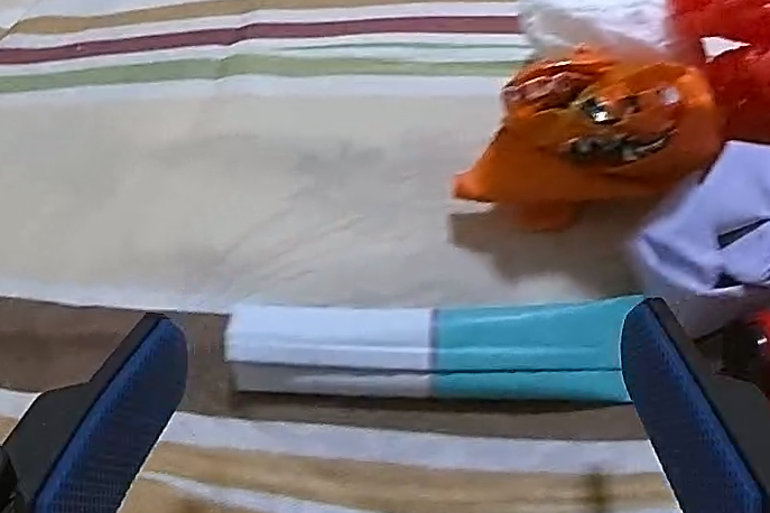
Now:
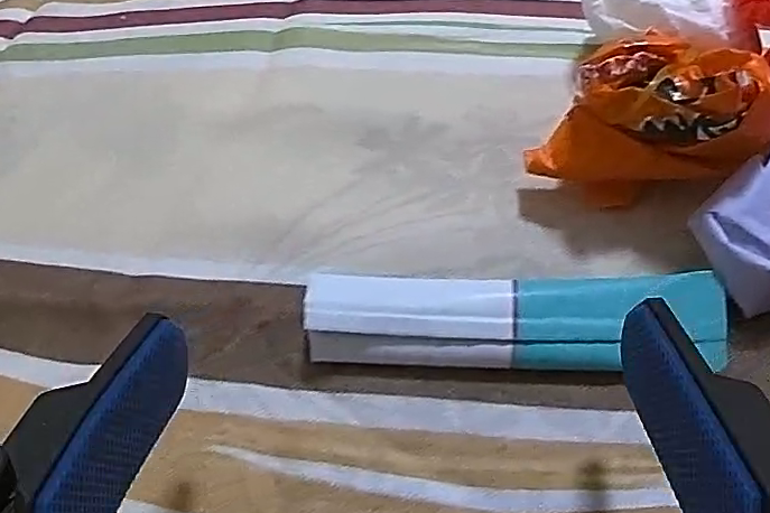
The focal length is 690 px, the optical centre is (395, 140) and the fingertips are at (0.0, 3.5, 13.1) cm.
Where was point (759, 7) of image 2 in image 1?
[695, 17]
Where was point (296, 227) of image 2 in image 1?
[229, 256]
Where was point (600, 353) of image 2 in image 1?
[523, 381]
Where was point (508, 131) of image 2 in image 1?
[442, 153]
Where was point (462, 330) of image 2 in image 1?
[380, 360]
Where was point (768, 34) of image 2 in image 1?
[713, 43]
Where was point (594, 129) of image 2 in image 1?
[519, 152]
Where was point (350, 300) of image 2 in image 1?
[272, 331]
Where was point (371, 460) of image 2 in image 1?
[293, 488]
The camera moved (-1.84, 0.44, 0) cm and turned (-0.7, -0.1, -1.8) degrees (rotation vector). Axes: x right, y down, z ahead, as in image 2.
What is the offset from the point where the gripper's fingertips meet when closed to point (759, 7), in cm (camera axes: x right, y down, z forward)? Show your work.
Same point in image 1: (695, 17)
Lens distortion: too large to triangulate
Estimated depth: about 16.3 cm
Right of the camera: about 9.7 cm
Down from the camera: about -3.5 cm
From the fingertips = (right, down, depth) - fingertips = (9.7, -3.5, 16.3) - (0.0, 3.5, 13.1) = (9.7, -7.0, 3.2) cm
Between the fingers? no
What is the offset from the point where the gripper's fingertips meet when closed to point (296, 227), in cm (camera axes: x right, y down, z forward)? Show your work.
Same point in image 1: (229, 256)
Lens distortion: small
Without the rotation = (229, 256) rotated by (0.7, 0.1, 1.8) degrees = (227, 242)
Parallax in x = 227 - 296 = -69 px
Pixels from centre = 227 - 395 = -168 px
Depth = (focal length * move right - pixels from centre * move ahead) / parallax = (690 * (-1.84) - (-168) * 0) / (-69) = (-1269.6 - 0) / (-69) = -1269.6 / (-69) = 18.4 cm
Right of the camera = (x - centre x) * depth / focal length = (296 - 395) * 18.4 / 690 = -2.6 cm
Down from the camera = (y - centre y) * depth / focal length = (227 - 140) * 18.4 / 690 = 2.3 cm
From the fingertips = (right, down, depth) - fingertips = (-2.6, 2.3, 18.4) - (0.0, 3.5, 13.1) = (-2.6, -1.2, 5.3) cm
Between the fingers? no
